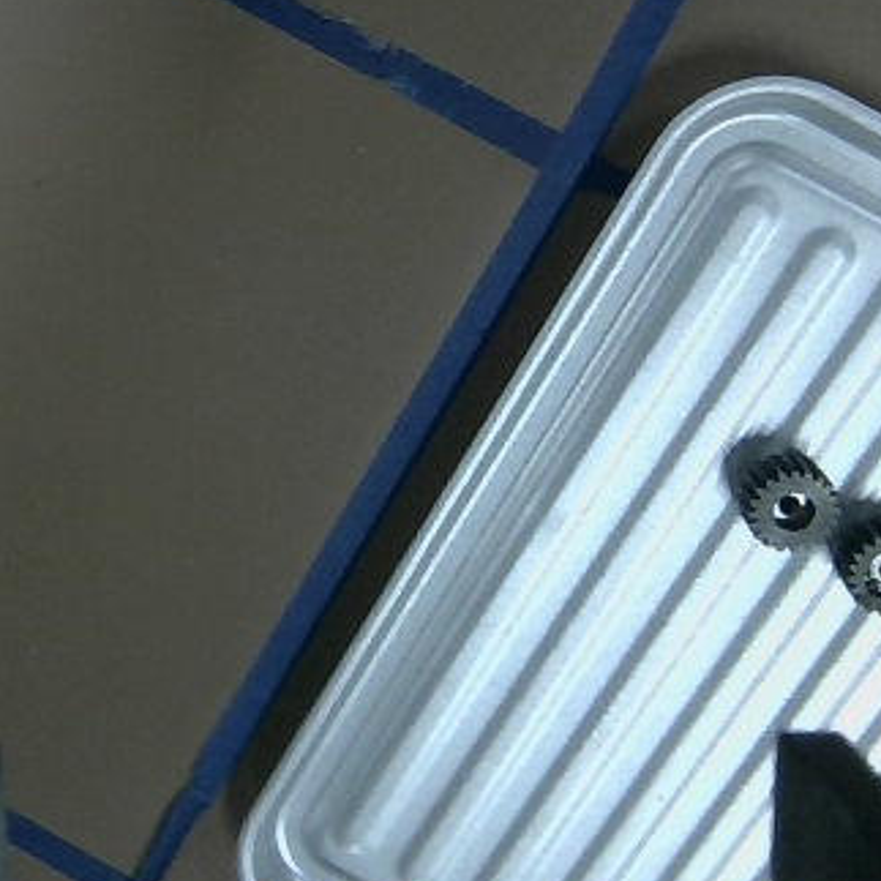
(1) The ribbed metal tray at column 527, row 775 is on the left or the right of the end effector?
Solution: right
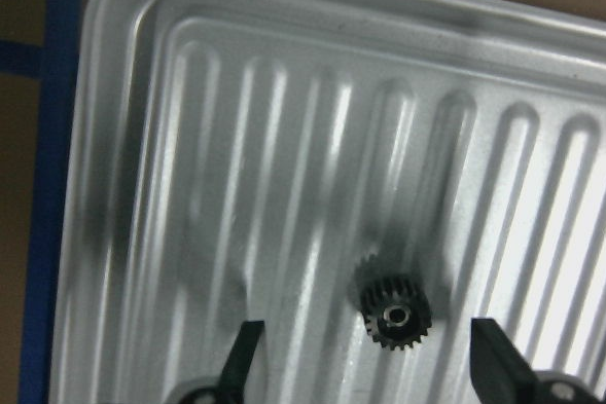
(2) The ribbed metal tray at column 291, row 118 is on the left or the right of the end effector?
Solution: left
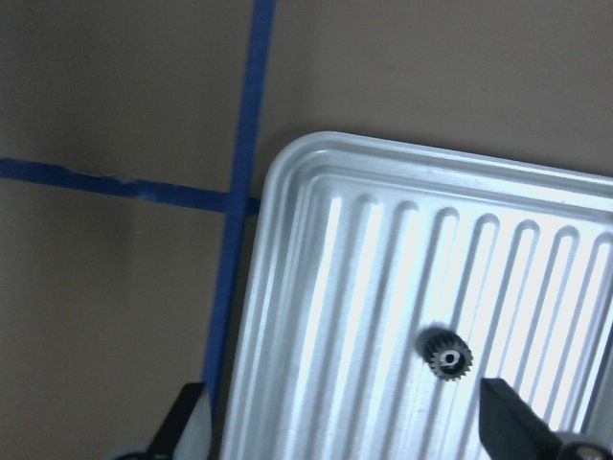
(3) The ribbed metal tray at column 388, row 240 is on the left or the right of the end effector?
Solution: right
